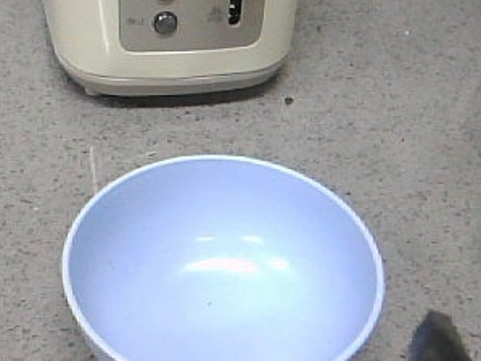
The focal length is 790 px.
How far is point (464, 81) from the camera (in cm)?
53.1
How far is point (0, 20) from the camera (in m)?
0.549
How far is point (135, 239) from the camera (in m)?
0.371
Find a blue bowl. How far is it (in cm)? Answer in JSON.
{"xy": [224, 279], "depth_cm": 38.4}
